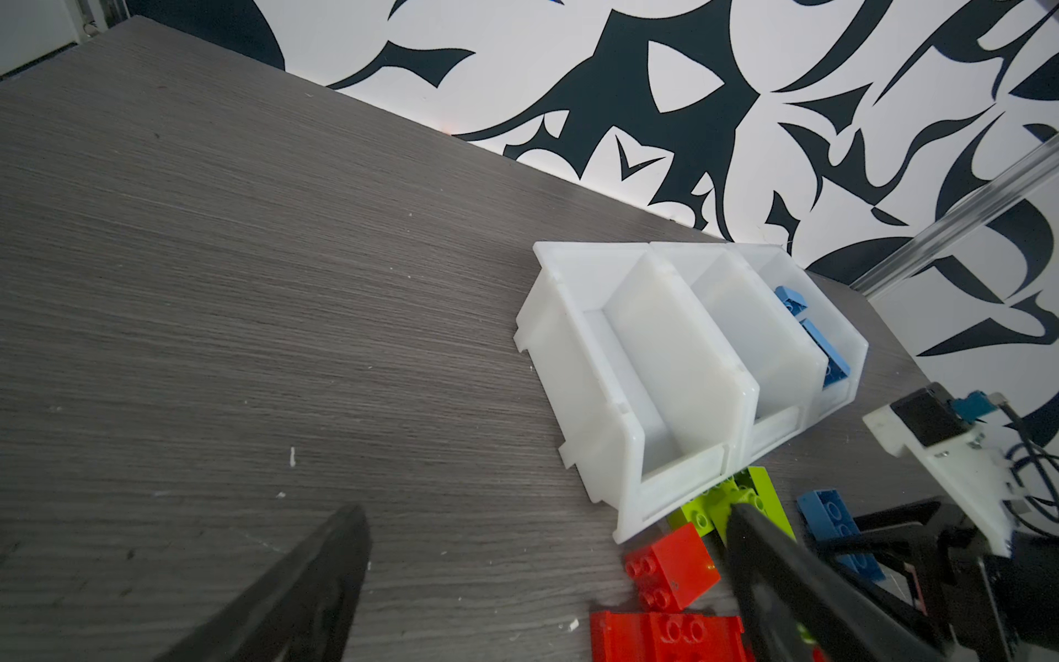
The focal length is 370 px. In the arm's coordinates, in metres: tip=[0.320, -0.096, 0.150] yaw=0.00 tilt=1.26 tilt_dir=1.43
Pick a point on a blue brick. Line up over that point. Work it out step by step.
Blue brick: at (829, 520)
Where the gripper would land: (432, 612)
Gap right in the picture ≈ 0.302 m
Gap up in the picture ≈ 0.065 m
Picture right, in the arm's axes = (cos(yaw), sin(yaw)) = (cos(0.00), sin(0.00)) = (1.000, 0.000)
Picture up, in the arm's axes = (-sin(yaw), cos(yaw)) = (0.000, 1.000)
Move = gap right × picture right + gap up × picture up = 0.302 × (1.000, 0.000) + 0.065 × (0.000, 1.000) = (0.302, 0.065) m
Goal = tip + move = (0.320, -0.096) + (0.302, 0.065) = (0.622, -0.031) m
Length of the move = √(0.302² + 0.065²) = 0.309 m
Lined up to begin with (within 0.02 m)? 0.309 ≥ 0.02, so no
